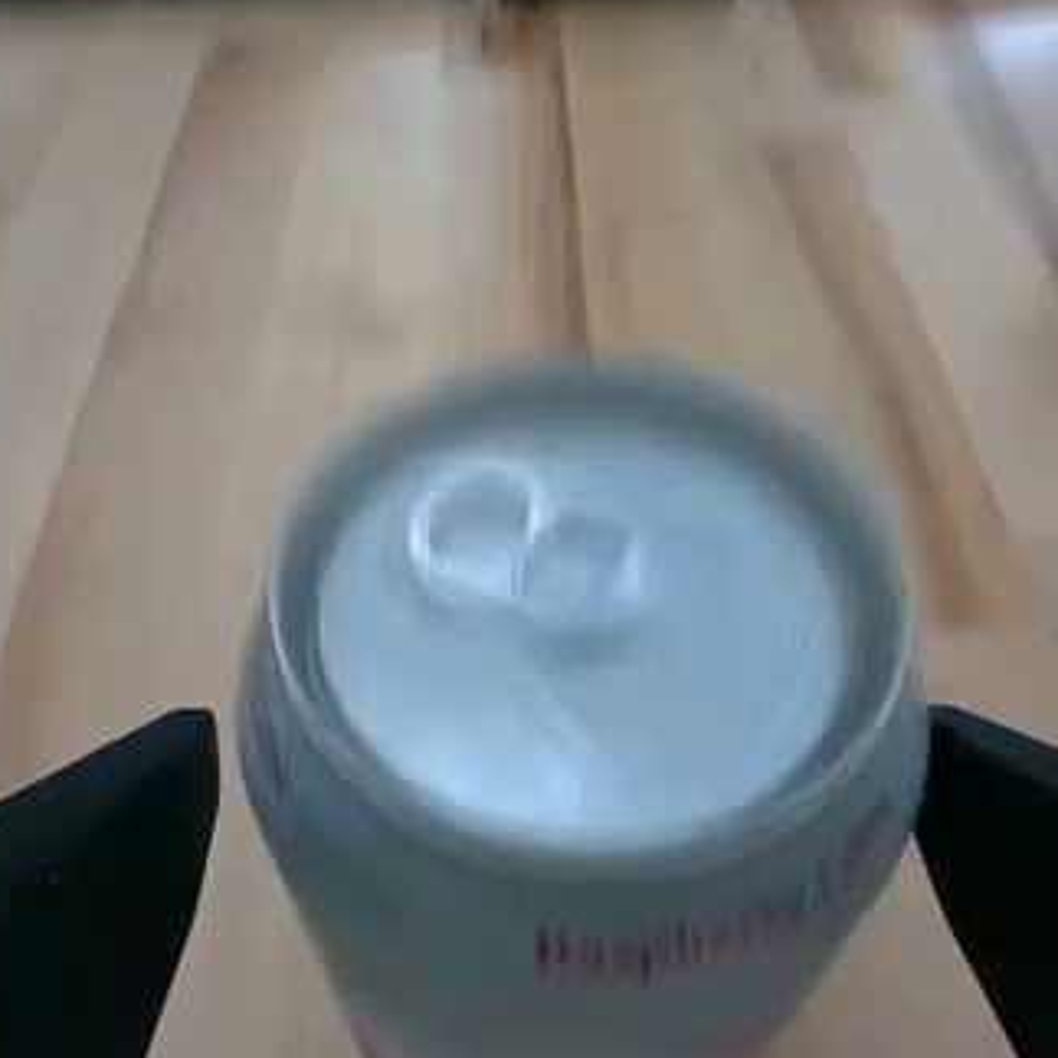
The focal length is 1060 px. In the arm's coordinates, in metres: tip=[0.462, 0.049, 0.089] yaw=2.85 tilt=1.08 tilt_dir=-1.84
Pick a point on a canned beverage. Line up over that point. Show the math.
Canned beverage: pixel (587, 715)
Going straight down, the gripper lands at: (572, 745)
Offset right in the picture ≈ -0.001 m
Offset up in the picture ≈ -0.014 m (measured parallel to the ground, though from here the point appears above the landing spot)
Picture right, in the arm's axes = (cos(yaw), sin(yaw)) = (cos(2.85), sin(2.85)) = (-0.958, 0.287)
Picture up, in the arm's axes = (-sin(yaw), cos(yaw)) = (-0.287, -0.958)
Move = offset right * picture right + offset up * picture up = -0.001 * (-0.958, 0.287) + (-0.014) * (-0.287, -0.958) = (0.005, 0.013) m
New position = tip + move = (0.462, 0.049) + (0.005, 0.013) = (0.467, 0.062) m
Distance to move = sqrt(0.005^2 + 0.013^2) = 0.014 m
Lined up already (within 0.02 m)? 0.014 < 0.02, so yes
